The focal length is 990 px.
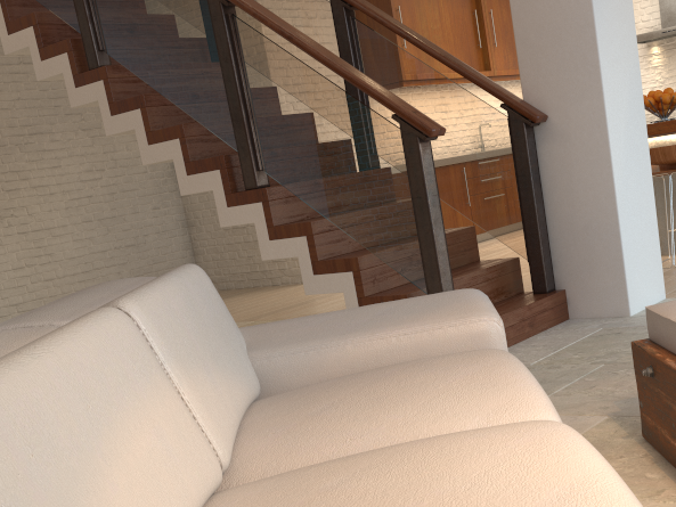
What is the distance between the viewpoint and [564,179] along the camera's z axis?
501 cm

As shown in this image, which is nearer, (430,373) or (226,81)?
(430,373)

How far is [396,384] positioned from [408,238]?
2.31 m

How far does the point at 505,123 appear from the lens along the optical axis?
16.8ft

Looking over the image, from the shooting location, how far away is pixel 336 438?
6.51 feet

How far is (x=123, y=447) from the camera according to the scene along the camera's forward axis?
1.46 meters

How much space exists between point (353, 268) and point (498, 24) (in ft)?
24.3

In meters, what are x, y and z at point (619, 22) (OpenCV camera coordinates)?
(1.39, -1.13, 4.97)

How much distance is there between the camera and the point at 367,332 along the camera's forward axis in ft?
8.94

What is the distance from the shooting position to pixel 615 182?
4834mm

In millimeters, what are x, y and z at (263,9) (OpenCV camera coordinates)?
(-332, -1115, 4863)

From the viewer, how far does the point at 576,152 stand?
4.94 metres

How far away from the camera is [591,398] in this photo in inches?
136

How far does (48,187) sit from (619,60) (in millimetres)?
5875

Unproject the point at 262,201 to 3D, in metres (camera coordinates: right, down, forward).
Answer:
(-0.36, -0.25, 5.00)

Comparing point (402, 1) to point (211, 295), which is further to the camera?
point (402, 1)

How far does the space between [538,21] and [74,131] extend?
5684 millimetres

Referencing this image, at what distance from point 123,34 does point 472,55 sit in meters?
6.18

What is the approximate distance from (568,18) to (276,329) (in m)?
2.69

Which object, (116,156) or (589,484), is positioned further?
(116,156)

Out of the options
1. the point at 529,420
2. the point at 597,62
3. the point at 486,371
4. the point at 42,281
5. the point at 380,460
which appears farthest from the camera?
the point at 42,281

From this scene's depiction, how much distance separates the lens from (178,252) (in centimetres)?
1028

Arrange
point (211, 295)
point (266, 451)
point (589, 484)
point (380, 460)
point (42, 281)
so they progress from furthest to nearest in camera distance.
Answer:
point (42, 281), point (211, 295), point (266, 451), point (380, 460), point (589, 484)
